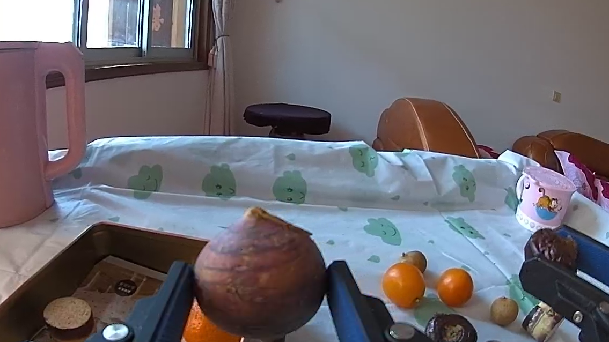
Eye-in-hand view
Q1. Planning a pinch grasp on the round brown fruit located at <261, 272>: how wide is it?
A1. roughly 4.5 centimeters

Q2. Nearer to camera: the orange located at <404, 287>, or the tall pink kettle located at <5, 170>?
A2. the orange

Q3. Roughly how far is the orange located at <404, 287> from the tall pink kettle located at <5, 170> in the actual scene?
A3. roughly 42.0 centimeters

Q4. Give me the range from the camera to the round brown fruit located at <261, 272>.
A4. roughly 10.1 centimeters

